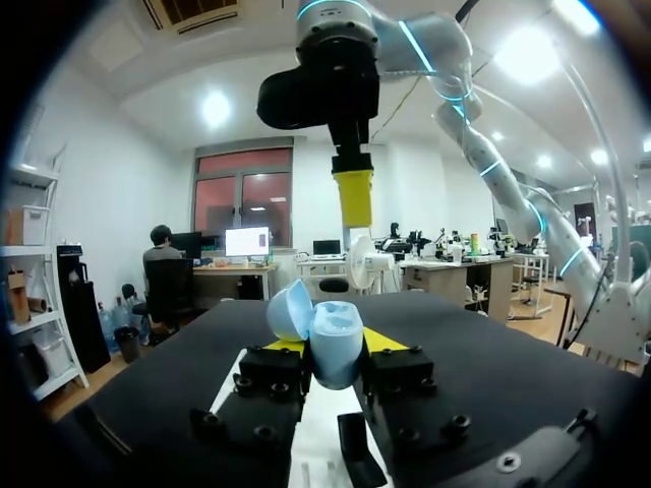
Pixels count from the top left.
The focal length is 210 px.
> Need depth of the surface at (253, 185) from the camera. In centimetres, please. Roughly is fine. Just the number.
285
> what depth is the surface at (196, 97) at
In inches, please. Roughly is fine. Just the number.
57
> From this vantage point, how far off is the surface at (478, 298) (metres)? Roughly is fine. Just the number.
1.54
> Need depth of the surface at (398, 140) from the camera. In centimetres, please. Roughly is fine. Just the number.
272
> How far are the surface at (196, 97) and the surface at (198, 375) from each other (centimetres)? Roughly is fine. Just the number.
248
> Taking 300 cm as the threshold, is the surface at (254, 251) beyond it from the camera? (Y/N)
N.
